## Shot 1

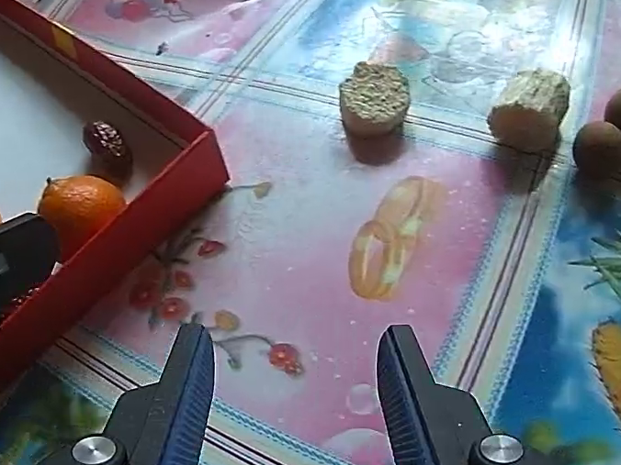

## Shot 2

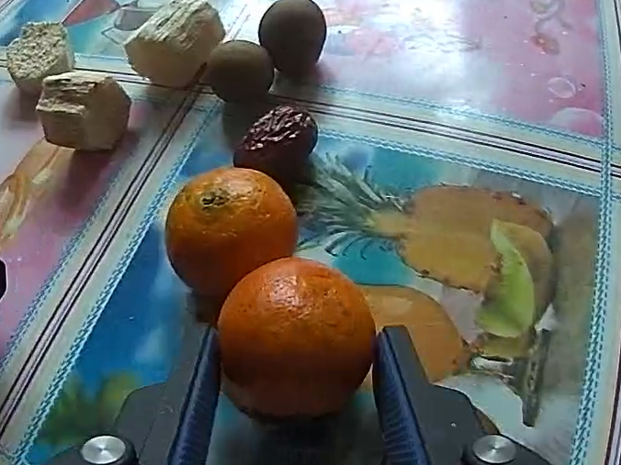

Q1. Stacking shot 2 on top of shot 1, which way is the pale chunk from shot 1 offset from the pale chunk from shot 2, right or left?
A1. right

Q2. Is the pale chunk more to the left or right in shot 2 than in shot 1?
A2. left

